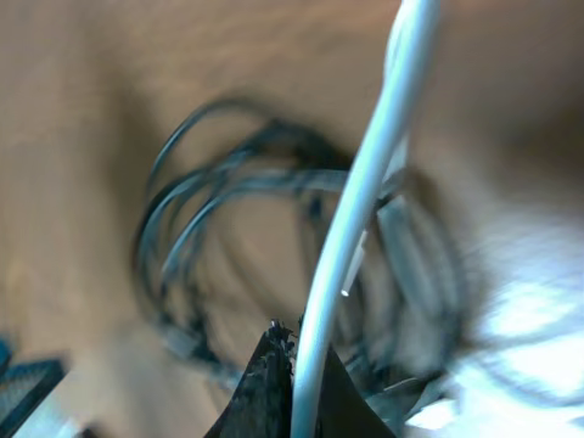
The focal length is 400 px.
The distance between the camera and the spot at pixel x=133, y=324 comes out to 36.7 centimetres.
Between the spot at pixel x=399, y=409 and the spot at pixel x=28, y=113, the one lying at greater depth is the spot at pixel x=28, y=113.
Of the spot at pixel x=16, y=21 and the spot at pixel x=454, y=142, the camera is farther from the spot at pixel x=16, y=21.
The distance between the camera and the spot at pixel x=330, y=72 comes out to 17.7 centimetres.
